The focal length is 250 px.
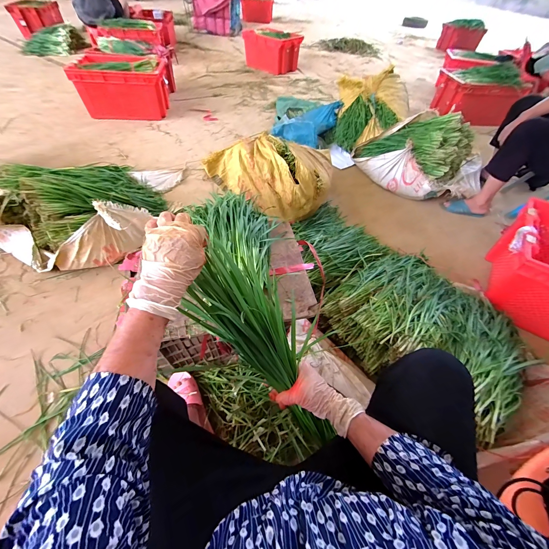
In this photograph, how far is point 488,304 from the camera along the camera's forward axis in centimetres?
93.6

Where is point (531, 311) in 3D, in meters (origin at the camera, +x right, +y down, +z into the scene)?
(0.984, 0.141, 0.956)

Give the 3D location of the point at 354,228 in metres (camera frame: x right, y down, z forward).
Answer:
(0.421, -0.242, 1.308)

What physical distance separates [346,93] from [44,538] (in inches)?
99.25

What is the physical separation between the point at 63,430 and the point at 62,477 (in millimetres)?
42

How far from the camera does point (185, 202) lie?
146.9cm

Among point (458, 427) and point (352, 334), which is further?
point (352, 334)

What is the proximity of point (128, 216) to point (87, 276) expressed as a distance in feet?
1.021

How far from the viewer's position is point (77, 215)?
39.48 inches

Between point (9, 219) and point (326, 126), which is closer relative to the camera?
point (9, 219)

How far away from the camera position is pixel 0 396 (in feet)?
2.517

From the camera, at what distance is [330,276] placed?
98.8 centimetres

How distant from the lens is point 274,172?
1119 mm

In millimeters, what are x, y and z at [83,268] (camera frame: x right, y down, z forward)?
(-791, -25, 1033)

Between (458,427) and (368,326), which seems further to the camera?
(368,326)

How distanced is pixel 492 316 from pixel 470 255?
59.2cm

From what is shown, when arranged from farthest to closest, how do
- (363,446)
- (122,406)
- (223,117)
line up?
(223,117) → (363,446) → (122,406)

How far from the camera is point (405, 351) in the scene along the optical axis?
66.5 centimetres

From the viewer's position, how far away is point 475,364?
670 millimetres

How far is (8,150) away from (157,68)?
1172 mm

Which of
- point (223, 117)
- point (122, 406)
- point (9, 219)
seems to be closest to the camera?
point (122, 406)

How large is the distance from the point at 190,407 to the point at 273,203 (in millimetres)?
910

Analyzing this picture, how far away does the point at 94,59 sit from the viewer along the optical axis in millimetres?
1889
